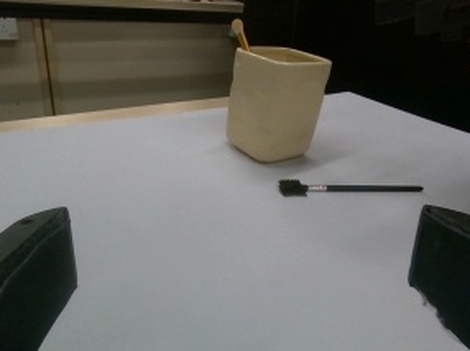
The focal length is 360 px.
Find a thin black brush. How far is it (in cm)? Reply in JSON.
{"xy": [349, 189], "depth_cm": 36.4}
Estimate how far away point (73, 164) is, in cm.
35.9
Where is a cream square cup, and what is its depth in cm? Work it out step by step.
Position in the image: (275, 104)
Opposite edges: (229, 98), (320, 110)
Span in pixels = sqrt((320 - 229)^2 + (110 - 98)^2) = 92 px
Real span: about 10.0 cm
Distance = focal length * real span / span in pixels = 360 * 10.0 / 92 = 39.1 cm
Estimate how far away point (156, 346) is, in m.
0.194
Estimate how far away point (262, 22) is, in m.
1.409
